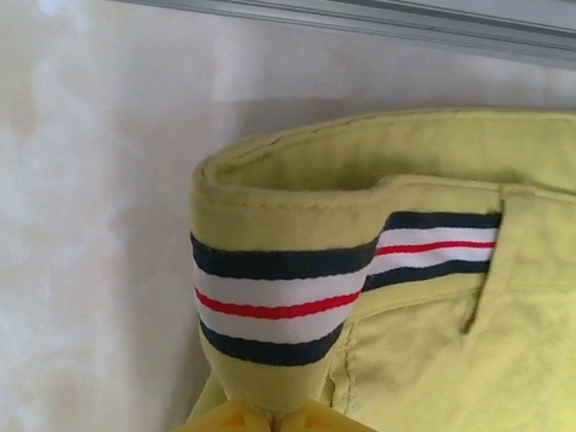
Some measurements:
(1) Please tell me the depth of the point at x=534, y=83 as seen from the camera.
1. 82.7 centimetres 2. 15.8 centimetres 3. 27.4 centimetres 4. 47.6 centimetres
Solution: 2
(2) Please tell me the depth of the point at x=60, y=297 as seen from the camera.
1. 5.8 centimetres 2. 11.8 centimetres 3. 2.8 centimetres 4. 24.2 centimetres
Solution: 2
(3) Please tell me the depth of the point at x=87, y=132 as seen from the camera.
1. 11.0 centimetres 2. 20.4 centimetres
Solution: 1
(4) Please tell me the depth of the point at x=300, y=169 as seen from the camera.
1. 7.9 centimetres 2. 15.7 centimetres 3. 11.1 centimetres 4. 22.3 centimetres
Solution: 3
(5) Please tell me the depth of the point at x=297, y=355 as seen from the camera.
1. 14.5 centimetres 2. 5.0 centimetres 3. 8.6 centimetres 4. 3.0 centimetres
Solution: 3
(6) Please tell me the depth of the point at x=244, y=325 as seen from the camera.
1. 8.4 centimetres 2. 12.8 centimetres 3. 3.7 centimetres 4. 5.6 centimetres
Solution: 1
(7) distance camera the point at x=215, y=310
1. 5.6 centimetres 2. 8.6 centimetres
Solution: 2
